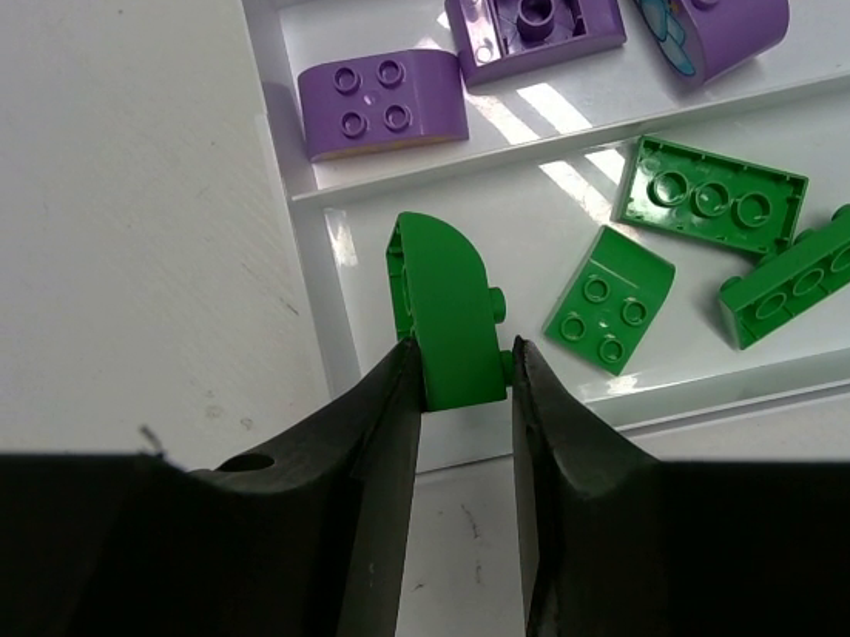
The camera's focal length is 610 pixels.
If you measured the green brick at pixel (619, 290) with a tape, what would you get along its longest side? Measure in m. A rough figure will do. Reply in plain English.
The actual length of the green brick at pixel (619, 290) is close to 0.05 m.
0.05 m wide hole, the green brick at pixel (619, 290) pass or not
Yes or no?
yes
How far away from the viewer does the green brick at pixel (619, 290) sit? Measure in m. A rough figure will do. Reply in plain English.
Along the camera's viewing axis, the green brick at pixel (619, 290) is 0.22 m out.
